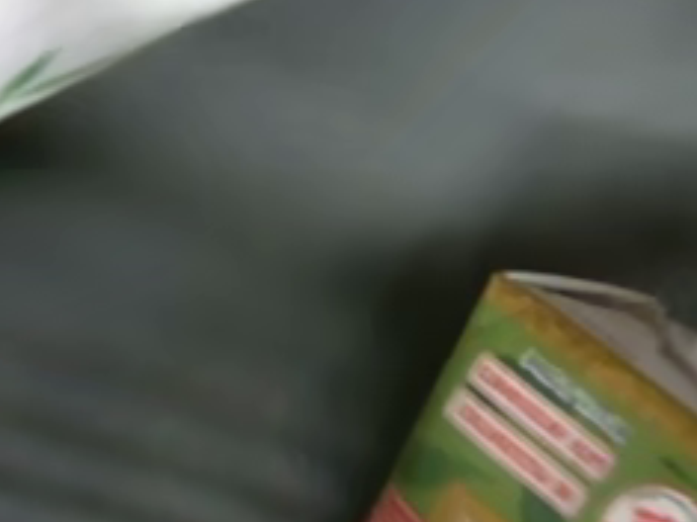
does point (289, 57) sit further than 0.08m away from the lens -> Yep
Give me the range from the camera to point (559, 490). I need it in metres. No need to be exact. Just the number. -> 0.15
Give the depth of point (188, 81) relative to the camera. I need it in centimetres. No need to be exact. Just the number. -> 18
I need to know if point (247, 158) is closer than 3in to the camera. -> Nope
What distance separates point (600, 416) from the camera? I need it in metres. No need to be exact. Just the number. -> 0.15
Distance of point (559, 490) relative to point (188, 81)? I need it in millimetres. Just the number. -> 96
